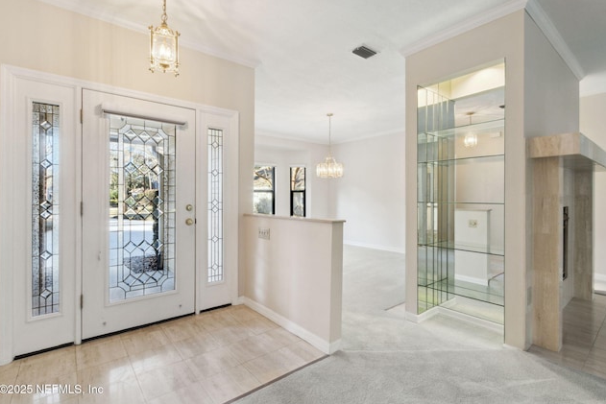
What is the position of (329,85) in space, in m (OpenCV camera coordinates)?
(0.39, -1.67, 4.16)

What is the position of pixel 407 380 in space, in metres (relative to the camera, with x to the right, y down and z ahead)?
(0.73, 1.25, 2.01)

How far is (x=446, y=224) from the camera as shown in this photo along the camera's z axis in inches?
128

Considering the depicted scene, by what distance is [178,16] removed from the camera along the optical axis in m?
2.60

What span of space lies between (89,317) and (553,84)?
16.3 ft

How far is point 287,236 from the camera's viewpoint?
284 cm

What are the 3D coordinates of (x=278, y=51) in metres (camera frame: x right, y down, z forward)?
(-0.26, -1.66, 3.20)

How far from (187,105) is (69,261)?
181cm

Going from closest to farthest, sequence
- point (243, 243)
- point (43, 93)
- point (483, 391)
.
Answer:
1. point (483, 391)
2. point (43, 93)
3. point (243, 243)

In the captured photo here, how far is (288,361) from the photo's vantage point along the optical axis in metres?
2.24

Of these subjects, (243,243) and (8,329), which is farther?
(243,243)

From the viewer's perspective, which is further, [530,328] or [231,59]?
[231,59]

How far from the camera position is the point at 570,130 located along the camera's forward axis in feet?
11.3

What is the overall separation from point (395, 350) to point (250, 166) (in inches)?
96.8

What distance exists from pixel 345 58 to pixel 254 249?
2.44 meters

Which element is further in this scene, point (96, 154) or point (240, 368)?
point (96, 154)

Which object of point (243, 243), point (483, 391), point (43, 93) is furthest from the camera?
point (243, 243)

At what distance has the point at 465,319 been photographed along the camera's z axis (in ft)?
9.92

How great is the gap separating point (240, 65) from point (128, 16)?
1.17 meters

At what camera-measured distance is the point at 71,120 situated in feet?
8.08

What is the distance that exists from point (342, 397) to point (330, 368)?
0.31 m

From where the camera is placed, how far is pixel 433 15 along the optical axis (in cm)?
255

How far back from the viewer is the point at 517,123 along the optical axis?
2.41m
